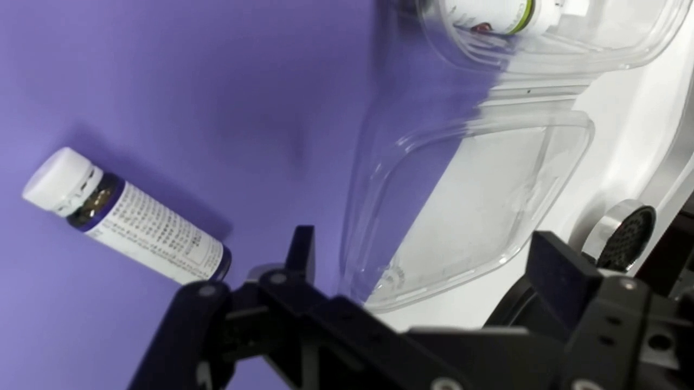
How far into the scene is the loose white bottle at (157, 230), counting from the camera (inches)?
6.1
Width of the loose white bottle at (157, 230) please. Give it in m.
0.024
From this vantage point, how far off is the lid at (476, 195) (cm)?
28.9
